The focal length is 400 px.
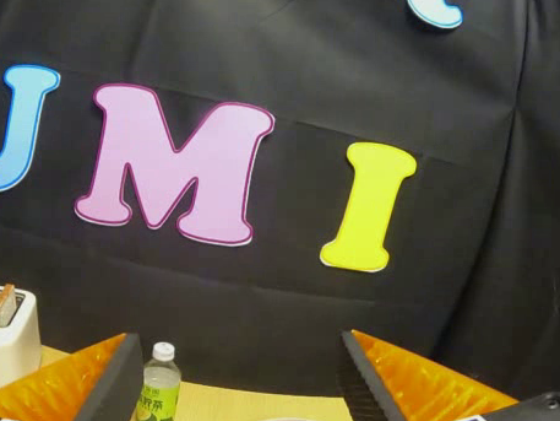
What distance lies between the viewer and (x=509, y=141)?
82.6 cm

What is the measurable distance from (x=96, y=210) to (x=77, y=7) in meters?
0.461

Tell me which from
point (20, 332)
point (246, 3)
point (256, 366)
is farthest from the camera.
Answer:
point (256, 366)

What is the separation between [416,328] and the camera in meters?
0.859

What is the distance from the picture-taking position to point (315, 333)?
2.642ft

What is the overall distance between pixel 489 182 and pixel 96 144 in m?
0.836

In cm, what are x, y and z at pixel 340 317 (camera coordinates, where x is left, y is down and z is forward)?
(-12.7, 25.7, 81.0)

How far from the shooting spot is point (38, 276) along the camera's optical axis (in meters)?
0.696

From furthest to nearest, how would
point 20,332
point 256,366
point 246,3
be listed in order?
point 256,366
point 246,3
point 20,332

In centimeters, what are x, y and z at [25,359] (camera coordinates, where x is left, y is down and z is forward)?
(39.8, 28.6, 51.0)

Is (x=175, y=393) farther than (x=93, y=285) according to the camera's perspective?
No

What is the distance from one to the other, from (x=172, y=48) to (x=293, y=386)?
83.7 cm

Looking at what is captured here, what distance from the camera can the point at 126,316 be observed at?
73.5cm

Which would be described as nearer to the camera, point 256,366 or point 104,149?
point 104,149

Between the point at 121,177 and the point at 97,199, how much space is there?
0.068m

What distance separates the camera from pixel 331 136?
748 millimetres

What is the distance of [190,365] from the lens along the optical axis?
2.527 ft

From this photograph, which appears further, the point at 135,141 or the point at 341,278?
the point at 341,278

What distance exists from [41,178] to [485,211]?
947mm

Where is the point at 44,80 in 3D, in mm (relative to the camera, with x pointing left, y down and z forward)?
(446, -276, 632)

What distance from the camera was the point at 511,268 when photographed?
2.645 feet

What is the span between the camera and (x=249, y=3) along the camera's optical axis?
673 mm

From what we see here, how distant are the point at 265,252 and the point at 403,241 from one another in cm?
29.0
